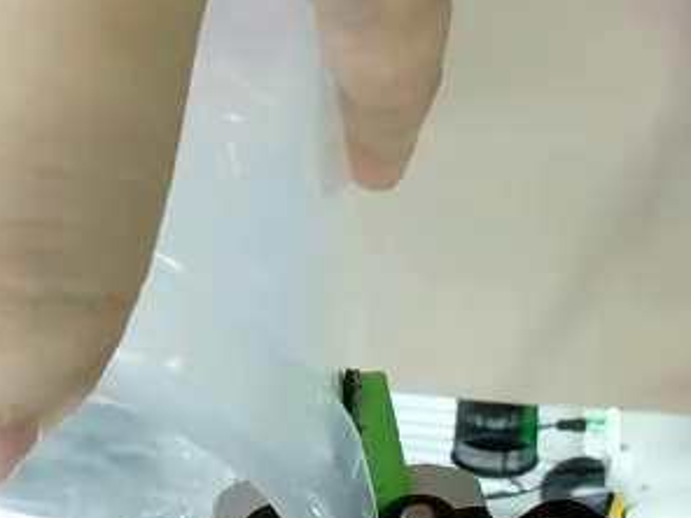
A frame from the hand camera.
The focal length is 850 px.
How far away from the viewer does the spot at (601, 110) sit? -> 36.9 centimetres
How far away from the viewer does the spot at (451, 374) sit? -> 55.1 centimetres
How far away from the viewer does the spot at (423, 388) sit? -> 57.0 centimetres
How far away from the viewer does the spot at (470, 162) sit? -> 40.4 centimetres
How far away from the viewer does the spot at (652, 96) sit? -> 35.7 centimetres
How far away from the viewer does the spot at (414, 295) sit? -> 49.2 centimetres
